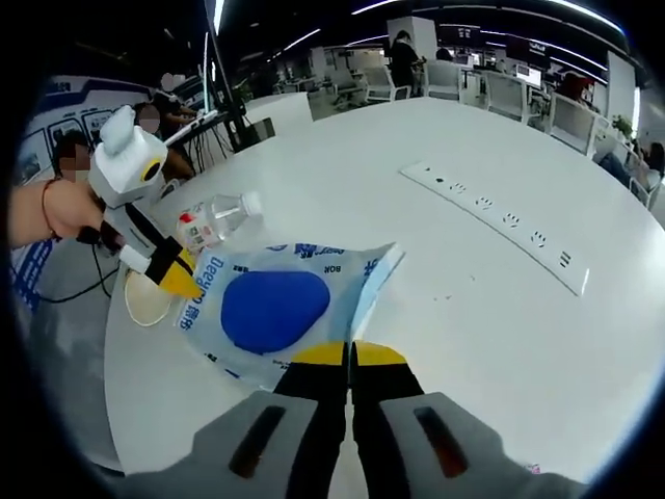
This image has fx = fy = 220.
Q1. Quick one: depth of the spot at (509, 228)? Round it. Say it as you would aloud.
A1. Eight inches

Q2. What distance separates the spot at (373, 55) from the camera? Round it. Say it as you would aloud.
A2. One hundred forty-four inches

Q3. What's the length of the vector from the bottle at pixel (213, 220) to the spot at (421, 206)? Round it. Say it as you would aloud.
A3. Ten inches

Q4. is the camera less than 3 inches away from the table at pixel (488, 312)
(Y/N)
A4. N

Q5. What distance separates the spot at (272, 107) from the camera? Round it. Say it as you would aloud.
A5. Sixty-one inches

